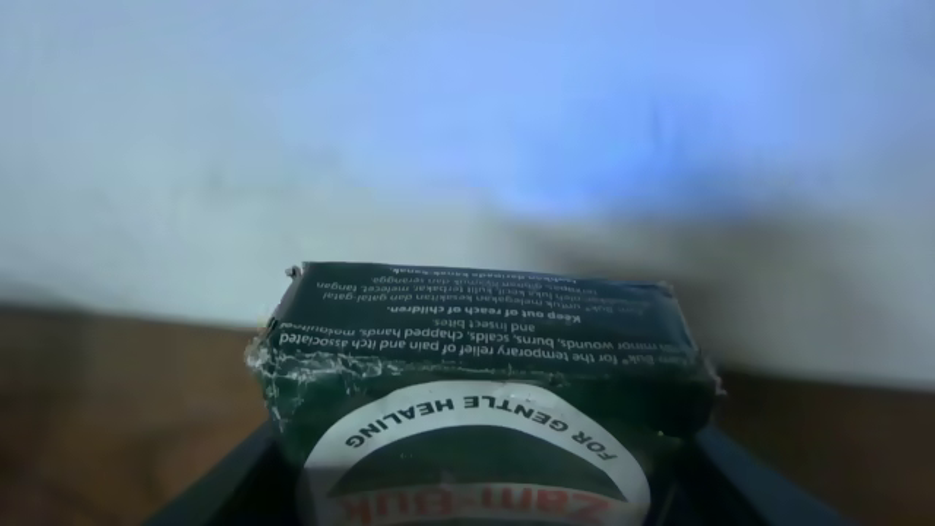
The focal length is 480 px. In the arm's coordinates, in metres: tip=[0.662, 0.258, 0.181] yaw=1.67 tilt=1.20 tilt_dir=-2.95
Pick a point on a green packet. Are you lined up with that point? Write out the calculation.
Green packet: pixel (491, 396)
Going straight down, the gripper lands at: (462, 434)
Gap right in the picture ≈ 0.012 m
Gap up in the picture ≈ -0.009 m (as if seen from straight overhead; perspective puts the point's pixel above the landing spot)
Picture right, in the arm's axes = (cos(yaw), sin(yaw)) = (cos(1.67), sin(1.67)) = (-0.099, 0.995)
Picture up, in the arm's axes = (-sin(yaw), cos(yaw)) = (-0.995, -0.099)
Move = gap right × picture right + gap up × picture up = 0.012 × (-0.099, 0.995) + (-0.009) × (-0.995, -0.099) = (0.008, 0.013) m
New position = tip + move = (0.662, 0.258) + (0.008, 0.013) = (0.670, 0.271) m
Length of the move = √(0.008² + 0.013²) = 0.015 m
Lined up (within 0.02 m)? 0.015 < 0.02, so yes
